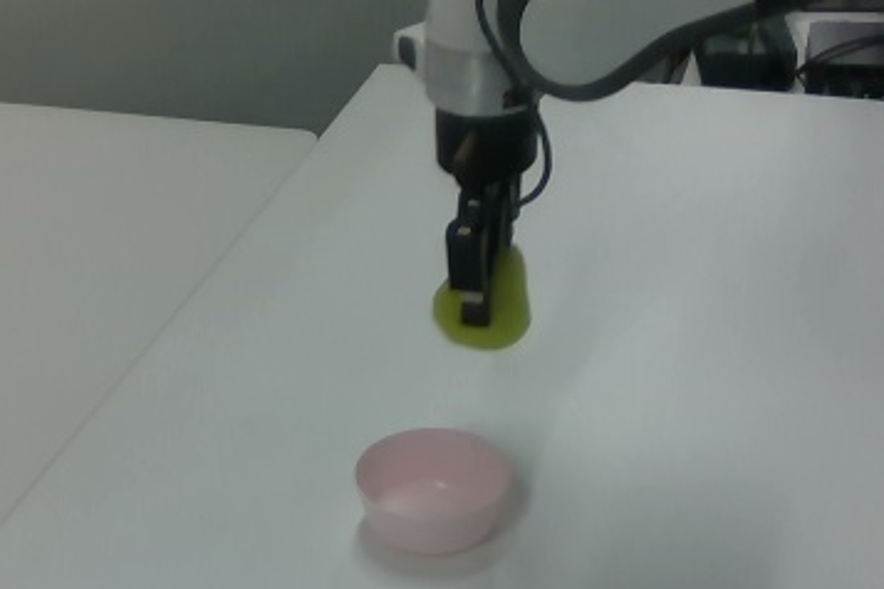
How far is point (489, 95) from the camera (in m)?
1.03
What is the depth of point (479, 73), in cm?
101.9
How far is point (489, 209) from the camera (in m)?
1.09
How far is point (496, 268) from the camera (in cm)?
119.7
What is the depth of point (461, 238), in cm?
107.7
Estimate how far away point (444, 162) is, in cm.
108.8
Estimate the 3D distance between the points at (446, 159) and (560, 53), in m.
0.20
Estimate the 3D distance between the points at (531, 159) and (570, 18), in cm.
20.4
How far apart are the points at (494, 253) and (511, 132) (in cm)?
9.7
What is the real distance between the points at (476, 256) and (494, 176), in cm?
5.7
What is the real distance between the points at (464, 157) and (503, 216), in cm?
6.1
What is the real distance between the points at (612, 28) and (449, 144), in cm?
20.9
